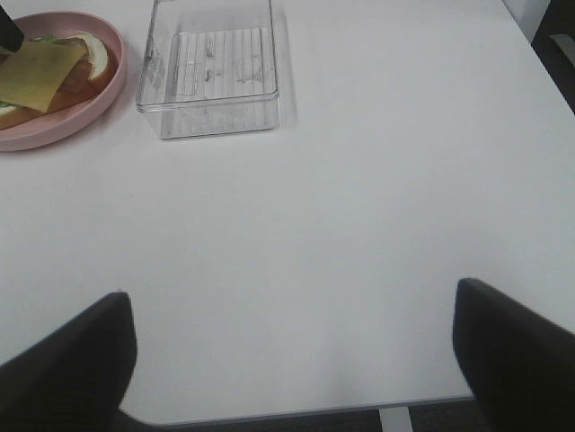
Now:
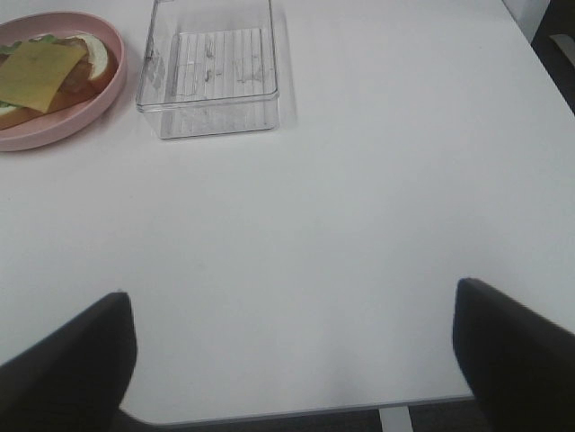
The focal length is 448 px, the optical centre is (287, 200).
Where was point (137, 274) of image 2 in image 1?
[138, 274]
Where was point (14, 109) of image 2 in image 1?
[14, 109]
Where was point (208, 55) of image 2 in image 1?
[208, 55]
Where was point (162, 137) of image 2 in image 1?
[162, 137]
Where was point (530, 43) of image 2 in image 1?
[530, 43]
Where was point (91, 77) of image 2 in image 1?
[91, 77]
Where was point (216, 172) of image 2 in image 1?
[216, 172]
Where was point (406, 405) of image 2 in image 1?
[406, 405]
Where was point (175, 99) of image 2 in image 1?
[175, 99]
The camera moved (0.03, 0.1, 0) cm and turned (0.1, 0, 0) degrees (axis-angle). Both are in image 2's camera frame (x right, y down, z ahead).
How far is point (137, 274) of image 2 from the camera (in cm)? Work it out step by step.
In image 1: (138, 274)
Lens distortion: small
Without the rotation = (138, 274) rotated by (-0.1, 0, 0) degrees = (138, 275)
Shift in x = 138 - 137 = 1 px, too small to triangulate
Depth by eye ≈ 36.6 cm
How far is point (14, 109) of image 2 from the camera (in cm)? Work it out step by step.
In image 1: (14, 109)
Lens distortion: small
Without the rotation = (14, 109) rotated by (-0.1, 0, 0) degrees = (14, 110)
Shift in y = 110 - 109 = 1 px, too small to triangulate
Depth by eye ≈ 45.5 cm
